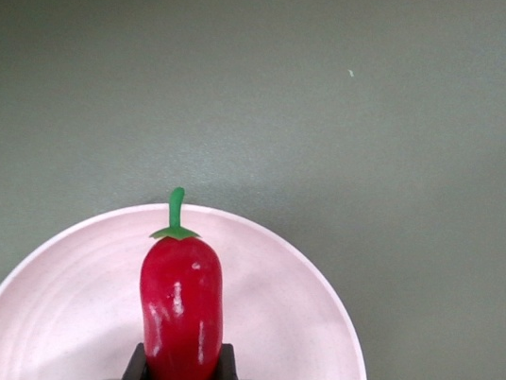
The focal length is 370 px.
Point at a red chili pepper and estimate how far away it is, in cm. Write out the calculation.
Position in the image: (181, 307)
Endpoints: (143, 319), (222, 319)
Span in the image = 222 − 143 = 79 px
Real span ≈ 2.9 cm
Distance from the camera = focal length × real span ÷ span in the image = 370 × 2.9 ÷ 79 = 13.6 cm
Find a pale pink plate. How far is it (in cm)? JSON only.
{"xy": [43, 326], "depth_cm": 18.6}
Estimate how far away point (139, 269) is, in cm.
18.8
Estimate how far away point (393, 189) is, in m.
0.207
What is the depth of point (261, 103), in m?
0.202
